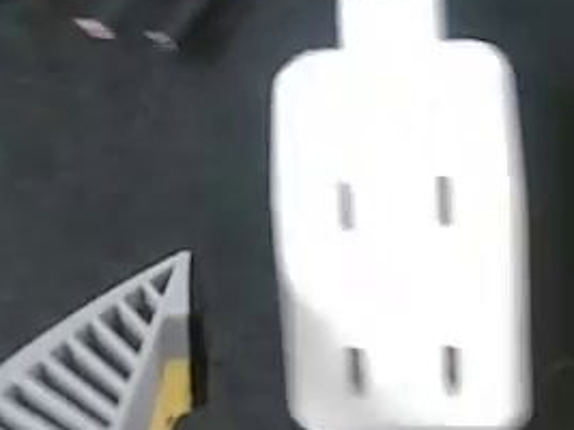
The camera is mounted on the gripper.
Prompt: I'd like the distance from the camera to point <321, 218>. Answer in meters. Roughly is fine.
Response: Somewhere near 0.11 m.

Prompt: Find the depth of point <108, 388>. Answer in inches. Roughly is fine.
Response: Around 4 in.

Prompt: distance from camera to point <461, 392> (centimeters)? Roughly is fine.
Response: Close to 11 cm.

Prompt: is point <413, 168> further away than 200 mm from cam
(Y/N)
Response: N

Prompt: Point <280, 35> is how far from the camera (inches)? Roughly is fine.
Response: I'd say 6 in.

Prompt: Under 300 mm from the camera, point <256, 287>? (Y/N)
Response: Y

